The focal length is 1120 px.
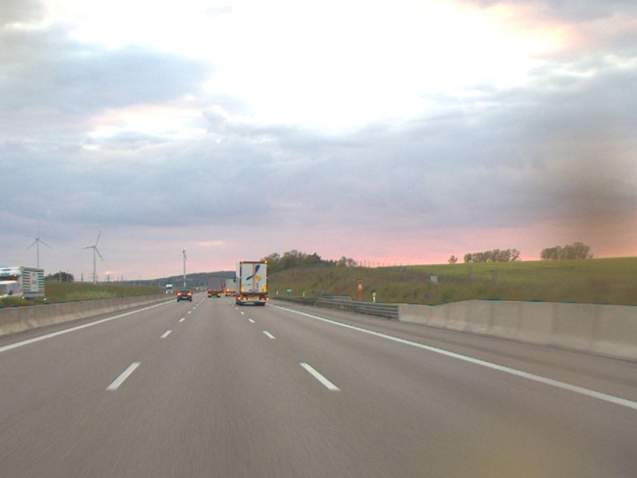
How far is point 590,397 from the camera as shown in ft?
53.2

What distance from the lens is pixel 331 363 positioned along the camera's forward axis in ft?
75.0

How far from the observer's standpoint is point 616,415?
13.8 meters

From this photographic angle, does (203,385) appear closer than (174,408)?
No

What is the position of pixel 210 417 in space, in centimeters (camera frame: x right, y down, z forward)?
(-125, 197, 1285)

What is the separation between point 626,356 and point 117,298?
52.3 metres

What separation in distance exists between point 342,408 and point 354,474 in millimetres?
4955

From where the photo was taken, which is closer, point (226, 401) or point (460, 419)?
point (460, 419)

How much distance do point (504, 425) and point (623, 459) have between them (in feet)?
8.44

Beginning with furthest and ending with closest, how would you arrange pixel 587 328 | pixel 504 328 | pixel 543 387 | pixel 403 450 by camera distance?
pixel 504 328, pixel 587 328, pixel 543 387, pixel 403 450

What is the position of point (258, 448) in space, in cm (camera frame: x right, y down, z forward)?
(-56, 187, 1043)

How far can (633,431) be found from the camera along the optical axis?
1222 cm

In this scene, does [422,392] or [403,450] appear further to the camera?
[422,392]

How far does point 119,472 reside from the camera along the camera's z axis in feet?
29.3

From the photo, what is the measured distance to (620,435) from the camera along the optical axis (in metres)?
11.8

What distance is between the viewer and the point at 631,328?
2598cm

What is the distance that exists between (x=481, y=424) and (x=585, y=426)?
1.14 meters

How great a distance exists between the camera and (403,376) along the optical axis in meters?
19.6

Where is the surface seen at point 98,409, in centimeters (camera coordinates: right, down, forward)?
(-269, 199, 1349)

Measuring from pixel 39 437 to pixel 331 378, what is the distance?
8271mm

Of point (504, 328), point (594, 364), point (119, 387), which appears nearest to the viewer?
point (119, 387)

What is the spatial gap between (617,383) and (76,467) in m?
11.5

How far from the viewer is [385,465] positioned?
31.5ft
